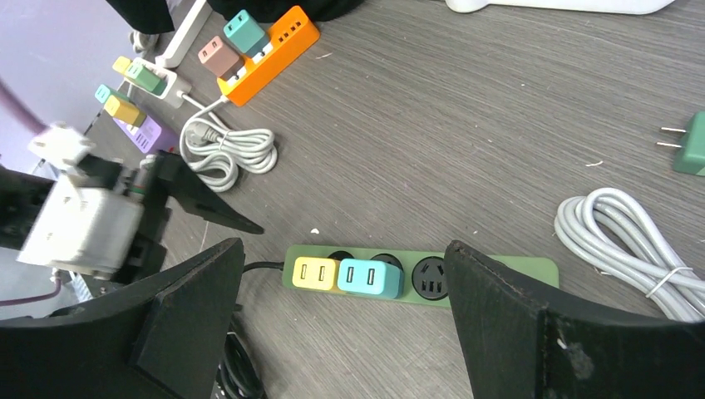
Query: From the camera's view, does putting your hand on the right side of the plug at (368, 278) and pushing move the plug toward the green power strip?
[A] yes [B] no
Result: [B]
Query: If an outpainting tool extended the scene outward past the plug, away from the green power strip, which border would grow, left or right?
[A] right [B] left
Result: [B]
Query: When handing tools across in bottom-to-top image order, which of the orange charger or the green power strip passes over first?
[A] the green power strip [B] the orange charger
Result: [A]
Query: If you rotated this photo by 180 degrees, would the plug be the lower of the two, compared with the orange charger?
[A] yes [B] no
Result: [B]
